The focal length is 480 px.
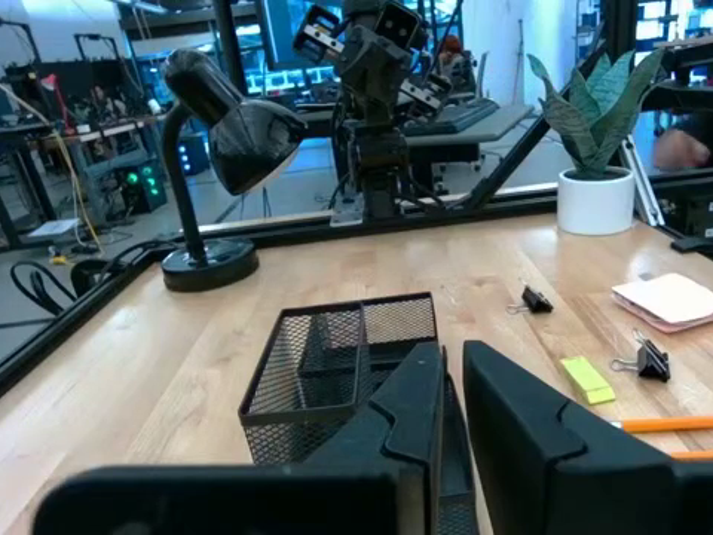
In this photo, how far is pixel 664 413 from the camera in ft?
1.001

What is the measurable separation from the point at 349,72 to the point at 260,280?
283mm

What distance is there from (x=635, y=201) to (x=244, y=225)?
60.9 cm

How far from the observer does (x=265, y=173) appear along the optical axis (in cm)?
58.5

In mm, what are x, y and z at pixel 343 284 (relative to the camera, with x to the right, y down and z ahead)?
(-14, 21, 593)

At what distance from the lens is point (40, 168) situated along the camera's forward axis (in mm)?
4346

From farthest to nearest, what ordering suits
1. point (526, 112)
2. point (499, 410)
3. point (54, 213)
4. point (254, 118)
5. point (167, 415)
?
point (54, 213) → point (526, 112) → point (254, 118) → point (167, 415) → point (499, 410)

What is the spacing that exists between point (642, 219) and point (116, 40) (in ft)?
18.038

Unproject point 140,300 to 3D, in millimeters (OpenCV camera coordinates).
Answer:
(-274, 43, 639)

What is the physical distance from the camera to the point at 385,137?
2.286 ft

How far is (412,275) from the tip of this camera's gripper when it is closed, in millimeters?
480

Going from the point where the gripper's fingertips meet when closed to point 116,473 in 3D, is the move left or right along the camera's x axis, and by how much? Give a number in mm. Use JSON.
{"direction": "left", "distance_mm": 38}

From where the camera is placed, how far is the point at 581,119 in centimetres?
57.3

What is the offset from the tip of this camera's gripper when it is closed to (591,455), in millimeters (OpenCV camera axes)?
(8, 2, -53)

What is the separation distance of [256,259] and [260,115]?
0.668 feet

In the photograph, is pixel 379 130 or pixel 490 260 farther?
pixel 379 130

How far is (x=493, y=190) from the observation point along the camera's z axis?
0.734 metres

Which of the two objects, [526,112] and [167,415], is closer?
[167,415]

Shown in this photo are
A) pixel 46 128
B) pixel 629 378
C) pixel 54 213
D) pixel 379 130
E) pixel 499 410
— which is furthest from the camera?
pixel 54 213

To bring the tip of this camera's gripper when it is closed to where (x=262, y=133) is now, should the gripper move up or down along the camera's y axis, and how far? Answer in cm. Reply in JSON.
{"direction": "up", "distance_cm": 17.7}

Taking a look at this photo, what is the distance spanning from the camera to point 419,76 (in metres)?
0.574

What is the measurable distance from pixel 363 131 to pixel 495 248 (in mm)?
254

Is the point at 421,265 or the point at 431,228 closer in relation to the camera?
the point at 421,265

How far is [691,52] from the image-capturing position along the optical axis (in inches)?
28.47

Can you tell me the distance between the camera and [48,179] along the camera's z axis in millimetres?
4384

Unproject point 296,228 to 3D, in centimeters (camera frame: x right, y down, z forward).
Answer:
(-9.4, -6.3, 78.4)

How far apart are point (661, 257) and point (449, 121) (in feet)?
2.572
